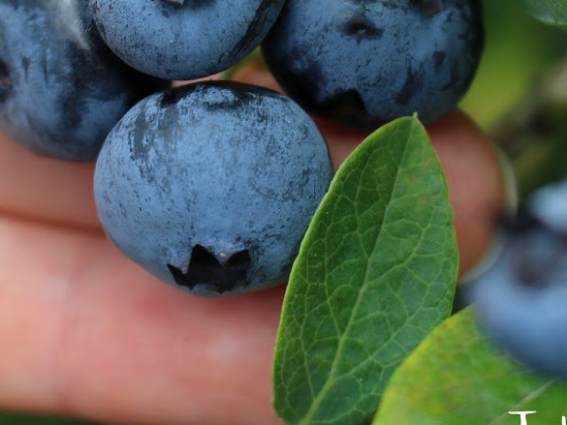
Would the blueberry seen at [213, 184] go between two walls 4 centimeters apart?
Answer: Yep.
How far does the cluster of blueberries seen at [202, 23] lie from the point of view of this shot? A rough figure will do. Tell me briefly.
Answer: The cluster of blueberries seen at [202, 23] appears at a camera distance of 14 centimeters.
